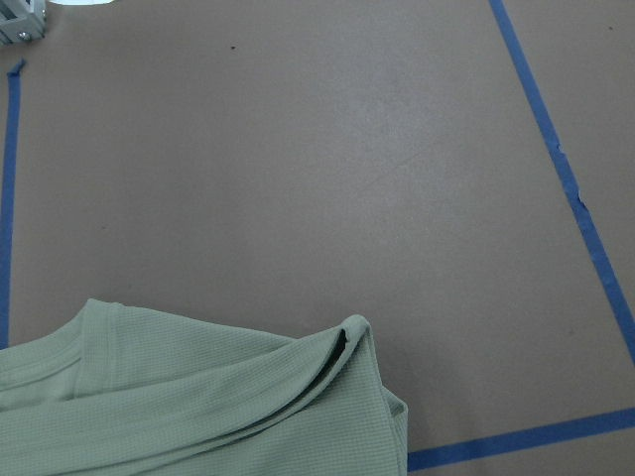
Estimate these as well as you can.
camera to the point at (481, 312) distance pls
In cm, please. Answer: Roughly 28.9 centimetres.
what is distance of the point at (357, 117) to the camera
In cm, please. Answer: Roughly 34.4 centimetres.
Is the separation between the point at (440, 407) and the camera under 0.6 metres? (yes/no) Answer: Yes.
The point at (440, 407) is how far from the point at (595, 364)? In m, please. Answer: Roughly 0.097 metres.
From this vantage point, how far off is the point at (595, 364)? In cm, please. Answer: Roughly 27.3 centimetres.
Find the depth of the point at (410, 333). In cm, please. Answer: Roughly 28.8 centimetres.
